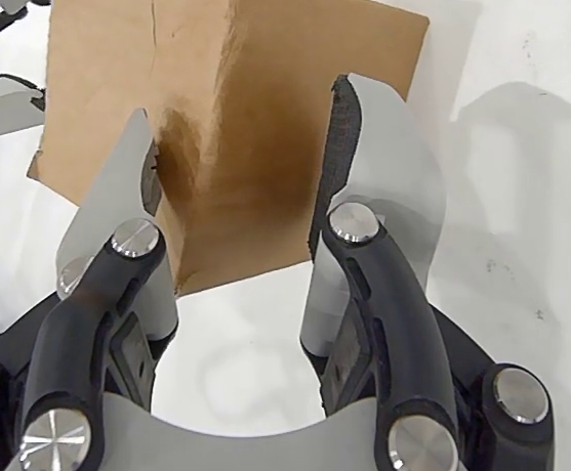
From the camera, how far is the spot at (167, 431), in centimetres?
Around 6.8 centimetres.

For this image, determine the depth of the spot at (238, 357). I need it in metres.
Maybe 0.241 metres.

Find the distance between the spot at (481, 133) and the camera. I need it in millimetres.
Around 143 millimetres.

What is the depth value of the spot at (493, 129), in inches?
5.5 inches or so.

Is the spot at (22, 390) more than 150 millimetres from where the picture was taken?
No

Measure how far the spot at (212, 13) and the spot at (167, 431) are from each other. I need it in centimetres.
7.8 centimetres

